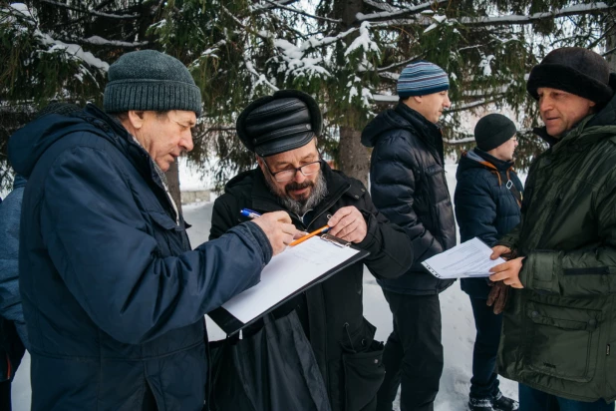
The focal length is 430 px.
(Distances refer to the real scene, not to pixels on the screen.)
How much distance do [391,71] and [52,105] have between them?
4.56 m

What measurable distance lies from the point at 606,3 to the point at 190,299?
5.38 meters

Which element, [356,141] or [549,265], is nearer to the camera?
[549,265]

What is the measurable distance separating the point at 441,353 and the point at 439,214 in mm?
858

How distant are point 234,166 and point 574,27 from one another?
473 centimetres

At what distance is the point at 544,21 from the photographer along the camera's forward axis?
15.7ft

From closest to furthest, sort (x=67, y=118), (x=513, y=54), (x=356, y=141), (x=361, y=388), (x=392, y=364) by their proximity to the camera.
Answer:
(x=67, y=118), (x=361, y=388), (x=392, y=364), (x=513, y=54), (x=356, y=141)

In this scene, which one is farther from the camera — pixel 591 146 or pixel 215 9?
pixel 215 9

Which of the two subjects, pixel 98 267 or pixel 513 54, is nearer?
pixel 98 267

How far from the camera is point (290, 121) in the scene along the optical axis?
188 cm

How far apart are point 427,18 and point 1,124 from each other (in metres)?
4.91

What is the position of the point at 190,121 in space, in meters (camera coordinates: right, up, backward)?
(-0.42, 0.30, -1.55)

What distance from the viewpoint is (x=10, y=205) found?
237 centimetres

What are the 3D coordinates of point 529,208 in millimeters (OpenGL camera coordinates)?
(1096, -17, -2148)

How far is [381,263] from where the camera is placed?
1894 millimetres

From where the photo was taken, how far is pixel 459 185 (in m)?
3.17

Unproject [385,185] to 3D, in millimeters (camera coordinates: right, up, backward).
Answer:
(489, 129, -2754)

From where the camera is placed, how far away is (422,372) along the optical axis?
263 cm

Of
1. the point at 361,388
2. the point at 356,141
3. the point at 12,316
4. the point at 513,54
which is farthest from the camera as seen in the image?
the point at 356,141

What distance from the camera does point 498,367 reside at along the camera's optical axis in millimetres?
2170

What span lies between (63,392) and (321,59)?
3.88 meters

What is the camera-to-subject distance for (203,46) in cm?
411

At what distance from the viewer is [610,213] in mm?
1725
